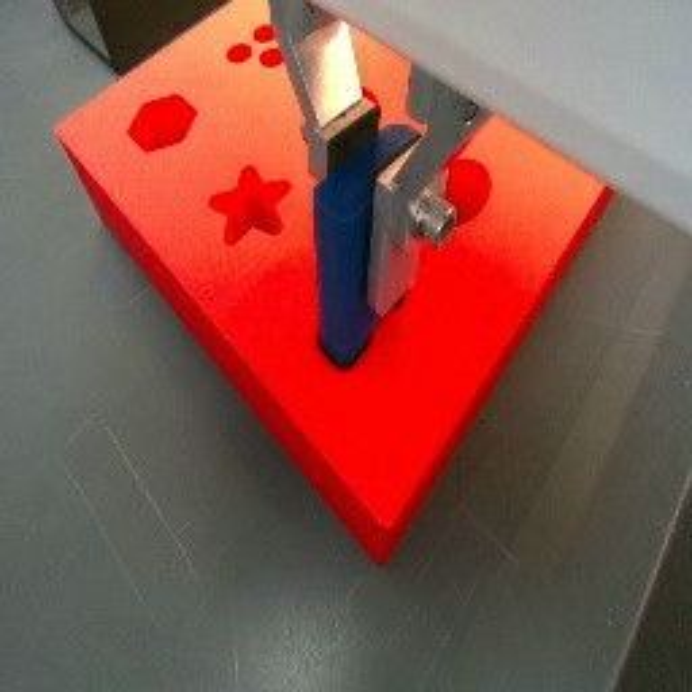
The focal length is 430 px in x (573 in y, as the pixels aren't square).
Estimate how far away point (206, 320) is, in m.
0.175
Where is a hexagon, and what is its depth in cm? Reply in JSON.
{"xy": [160, 122], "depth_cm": 23.3}
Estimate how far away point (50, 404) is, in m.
0.210
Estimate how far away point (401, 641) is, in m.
0.164
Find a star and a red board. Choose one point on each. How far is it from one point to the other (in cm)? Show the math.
Star: pixel (252, 204), depth ≈ 20.8 cm
Red board: pixel (374, 439), depth ≈ 14.6 cm
Offset in the image plane ≈ 9.4 cm
Depth offset = 20.8 - 14.6 = 6.2 cm
Straight-line distance = √(offset in the image plane² + depth offset²) = √(9.4² + 6.2²) = 11.3 cm
